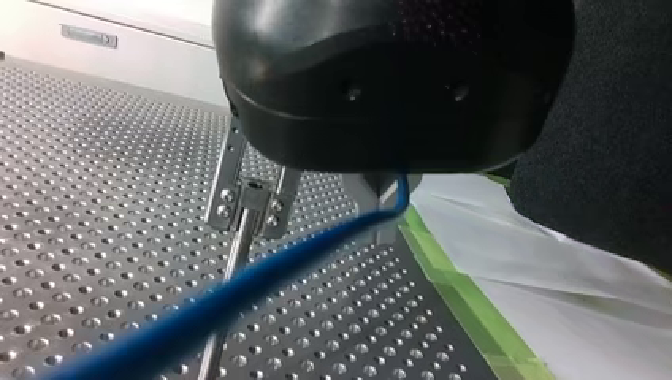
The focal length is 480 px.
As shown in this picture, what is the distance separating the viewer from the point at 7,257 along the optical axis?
0.963ft

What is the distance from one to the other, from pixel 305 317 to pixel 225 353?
0.07 metres

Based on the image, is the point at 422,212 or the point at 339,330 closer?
the point at 339,330

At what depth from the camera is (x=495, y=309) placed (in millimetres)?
417

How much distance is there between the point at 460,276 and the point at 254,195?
12.48 inches

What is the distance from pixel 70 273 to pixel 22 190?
0.385 feet

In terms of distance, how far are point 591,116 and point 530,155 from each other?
0.12m

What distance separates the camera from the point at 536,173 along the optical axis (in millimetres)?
820

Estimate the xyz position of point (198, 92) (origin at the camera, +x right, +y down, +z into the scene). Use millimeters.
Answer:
(-356, -281, 1205)

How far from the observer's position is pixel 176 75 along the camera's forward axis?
1179mm

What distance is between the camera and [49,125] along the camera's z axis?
50.5 cm

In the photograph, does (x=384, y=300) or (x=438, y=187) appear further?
(x=438, y=187)

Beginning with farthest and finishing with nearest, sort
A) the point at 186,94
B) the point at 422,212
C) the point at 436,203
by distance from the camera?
the point at 186,94, the point at 436,203, the point at 422,212

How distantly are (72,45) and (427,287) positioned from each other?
41.99 inches

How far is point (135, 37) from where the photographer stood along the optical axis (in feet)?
3.71

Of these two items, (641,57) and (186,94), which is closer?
(641,57)

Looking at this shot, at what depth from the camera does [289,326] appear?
311 mm

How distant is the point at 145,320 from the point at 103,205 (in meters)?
0.15

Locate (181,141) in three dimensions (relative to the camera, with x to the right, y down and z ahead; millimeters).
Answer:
(-193, -76, 581)

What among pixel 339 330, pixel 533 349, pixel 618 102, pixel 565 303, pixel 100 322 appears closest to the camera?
pixel 100 322

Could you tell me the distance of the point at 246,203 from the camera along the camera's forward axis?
0.612 feet

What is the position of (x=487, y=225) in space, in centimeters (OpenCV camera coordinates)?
(19.9, 2.8, 65.8)

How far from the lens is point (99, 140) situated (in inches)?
20.07
